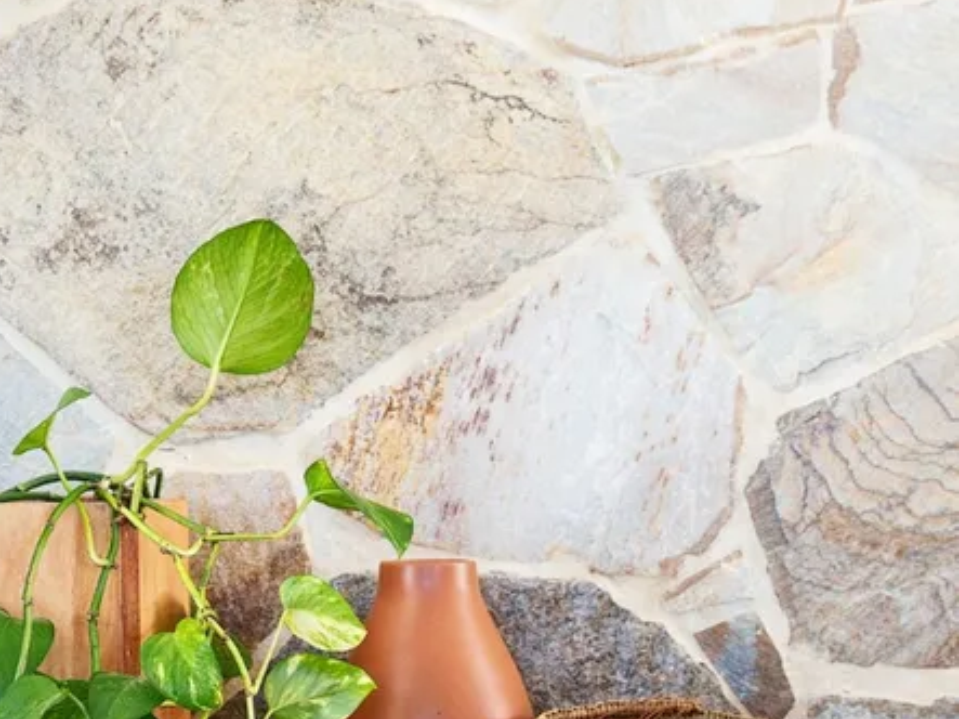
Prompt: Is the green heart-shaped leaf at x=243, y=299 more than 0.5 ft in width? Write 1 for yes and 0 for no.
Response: 0

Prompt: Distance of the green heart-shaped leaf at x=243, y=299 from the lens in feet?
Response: 5.0

